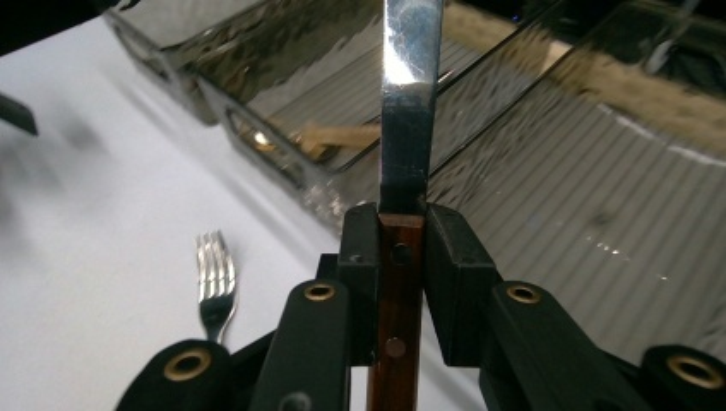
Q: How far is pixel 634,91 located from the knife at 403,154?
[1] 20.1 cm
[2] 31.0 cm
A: 2
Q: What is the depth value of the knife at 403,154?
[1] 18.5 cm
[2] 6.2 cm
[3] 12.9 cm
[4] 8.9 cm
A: 4
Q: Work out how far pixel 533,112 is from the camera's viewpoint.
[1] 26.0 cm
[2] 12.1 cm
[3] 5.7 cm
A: 1
